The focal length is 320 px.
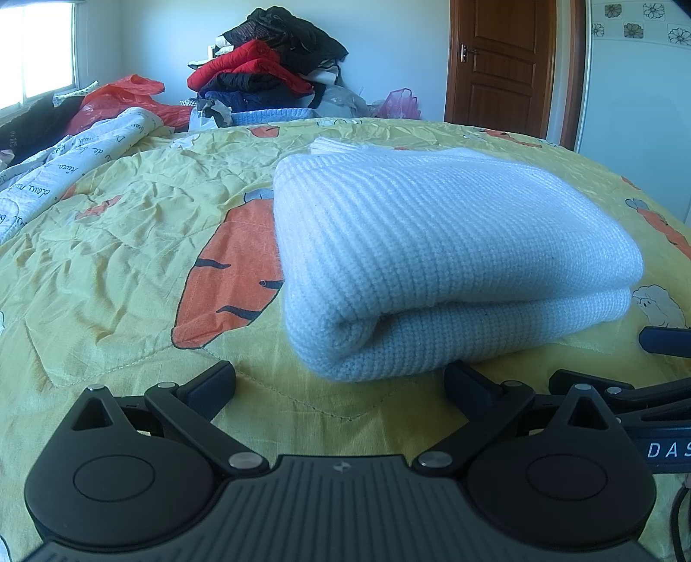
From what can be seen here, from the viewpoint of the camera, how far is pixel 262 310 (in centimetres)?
18.4

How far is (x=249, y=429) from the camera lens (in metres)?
0.125

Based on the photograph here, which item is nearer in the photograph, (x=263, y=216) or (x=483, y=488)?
(x=483, y=488)

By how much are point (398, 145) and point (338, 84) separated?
6.413ft

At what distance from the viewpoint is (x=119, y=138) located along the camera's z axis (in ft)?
1.535

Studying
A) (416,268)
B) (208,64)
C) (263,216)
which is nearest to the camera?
(416,268)

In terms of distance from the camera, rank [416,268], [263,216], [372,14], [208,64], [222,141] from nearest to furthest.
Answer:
[416,268] < [263,216] < [222,141] < [208,64] < [372,14]

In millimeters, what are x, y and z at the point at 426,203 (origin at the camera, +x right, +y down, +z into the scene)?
(37, -37, 134)

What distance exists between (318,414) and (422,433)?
0.045m

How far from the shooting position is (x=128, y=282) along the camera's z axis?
0.202 m

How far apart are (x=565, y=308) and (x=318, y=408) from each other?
0.138 m

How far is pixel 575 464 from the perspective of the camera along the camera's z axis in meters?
0.048

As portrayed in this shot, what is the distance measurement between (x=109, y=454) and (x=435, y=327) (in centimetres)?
12.7

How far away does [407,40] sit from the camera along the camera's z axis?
1789 mm

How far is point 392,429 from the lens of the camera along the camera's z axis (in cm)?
12.6

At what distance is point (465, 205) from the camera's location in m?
0.138

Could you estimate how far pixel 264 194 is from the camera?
315 mm

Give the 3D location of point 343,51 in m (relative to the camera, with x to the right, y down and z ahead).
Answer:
(0.026, -1.676, 1.844)

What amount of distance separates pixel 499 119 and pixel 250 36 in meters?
1.877

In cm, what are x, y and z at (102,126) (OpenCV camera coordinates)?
(-51.9, -35.6, 50.3)

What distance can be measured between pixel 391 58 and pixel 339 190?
2398mm

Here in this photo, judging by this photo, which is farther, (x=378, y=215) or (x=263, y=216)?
(x=263, y=216)
